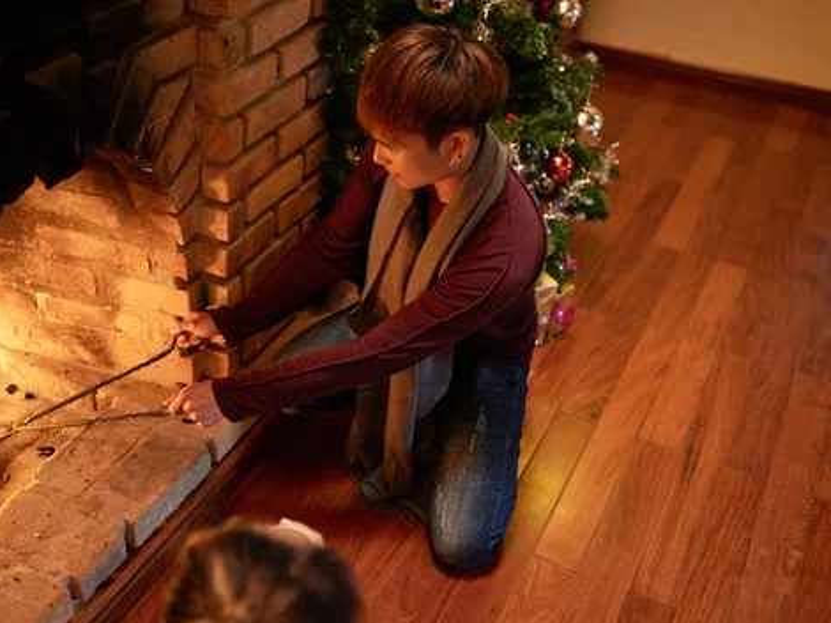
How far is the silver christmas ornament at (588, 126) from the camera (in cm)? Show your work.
Endpoints: (589, 104), (589, 143)
True span ≈ 9.2 cm
Span in the image = 143 - 104 = 39 px
Focal length ≈ 970 px
Distance = focal length * true span / span in the image = 970 * 9.2 / 39 = 228.8 cm
